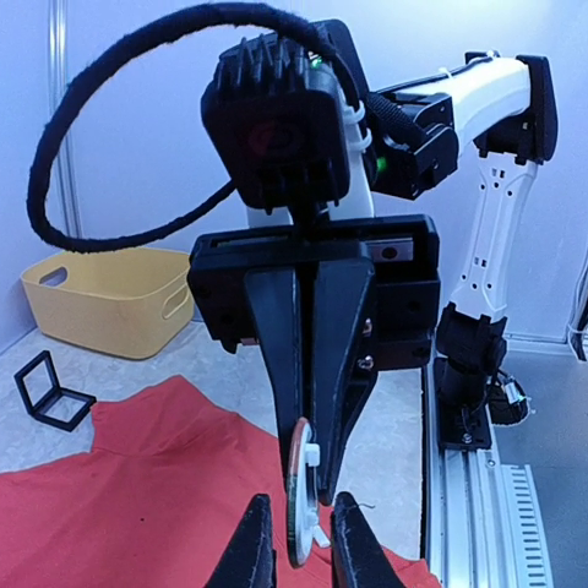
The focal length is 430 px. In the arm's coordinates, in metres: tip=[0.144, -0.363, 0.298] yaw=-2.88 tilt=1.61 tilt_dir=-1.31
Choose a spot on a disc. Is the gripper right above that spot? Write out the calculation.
Disc: pixel (304, 453)
Where the gripper would land: (300, 546)
Gap right in the image ≈ 0.001 m
Gap up in the image ≈ 0.020 m
Image right, in the arm's axes = (cos(yaw), sin(yaw)) = (cos(-2.88), sin(-2.88)) = (-0.966, -0.259)
Image up, in the arm's axes = (-sin(yaw), cos(yaw)) = (0.259, -0.966)
Move = gap right × image right + gap up × image up = 0.001 × (-0.966, -0.259) + 0.020 × (0.259, -0.966) = (0.004, -0.020) m
Goal = tip + move = (0.144, -0.363) + (0.004, -0.020) = (0.148, -0.383) m
Distance to move = √(0.004² + (-0.020)²) = 0.02040 m
Lined up (within 0.02 m)? 0.02040 ≥ 0.02, so no
